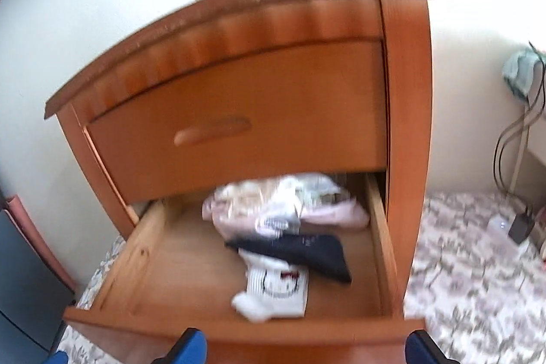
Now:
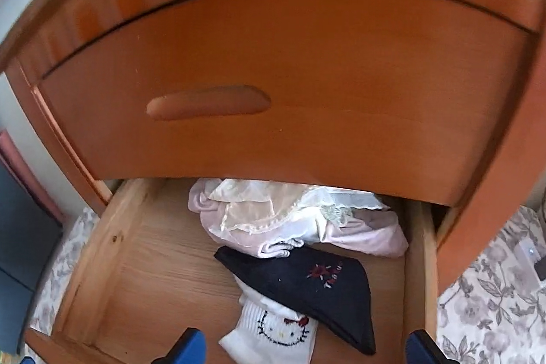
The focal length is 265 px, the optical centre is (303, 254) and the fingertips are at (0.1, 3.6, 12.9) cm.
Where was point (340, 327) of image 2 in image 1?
[322, 265]
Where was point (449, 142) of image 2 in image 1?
[360, 123]
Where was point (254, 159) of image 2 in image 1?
[245, 163]
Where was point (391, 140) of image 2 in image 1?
[324, 130]
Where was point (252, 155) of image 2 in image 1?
[244, 160]
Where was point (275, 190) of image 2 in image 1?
[262, 185]
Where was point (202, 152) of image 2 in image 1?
[211, 165]
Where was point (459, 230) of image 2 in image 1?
[394, 186]
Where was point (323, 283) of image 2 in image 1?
[304, 244]
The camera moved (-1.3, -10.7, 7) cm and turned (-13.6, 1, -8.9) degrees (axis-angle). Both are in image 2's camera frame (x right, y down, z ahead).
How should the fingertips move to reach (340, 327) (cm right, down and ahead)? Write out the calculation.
Same point in image 1: (322, 265)
Lens distortion: small
Corrected for the turn = (322, 265) rotated by (13.6, -1, 8.9) degrees = (321, 204)
Disparity in y = 204 − 327 = -123 px
Pixels from centre = 204 − 254 = -50 px
Depth = (focal length × move down − pixels from centre × move ahead) / disparity = (265 × (-10.7) − (-50) × 7) / (-123) = (-2835.5 − (-350)) / (-123) = -2485.5 / (-123) = 20.2 cm
Right of the camera ≈ 2.9 cm
Down from the camera ≈ 5.7 cm
Offset = (right, down, depth) − fingertips = (2.9, 5.7, 20.2) − (0.1, 3.6, 12.9) = (2.8, 2.1, 7.3) cm
Would the fingertips close on that exact spot? no
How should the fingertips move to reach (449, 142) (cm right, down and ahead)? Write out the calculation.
Same point in image 1: (360, 123)
Lens distortion: significant, but it mostly cancels in the depth
Corrected for the turn = (360, 123) rotated by (13.6, -1, 8.9) degrees = (392, 46)
Disparity in y = 46 − 142 = -96 px
Pixels from centre = 46 − 254 = -208 px
Depth = (focal length × move down − pixels from centre × move ahead) / disparity = (265 × (-10.7) − (-208) × 7) / (-96) = (-2835.5 − (-1456)) / (-96) = -1379.5 / (-96) = 14.4 cm
Right of the camera ≈ 9.6 cm
Down from the camera ≈ -7.4 cm
Offset = (right, down, depth) − fingertips = (9.6, -7.4, 14.4) − (0.1, 3.6, 12.9) = (9.5, -11.0, 1.5) cm
Would the fingertips close on that exact spot? no
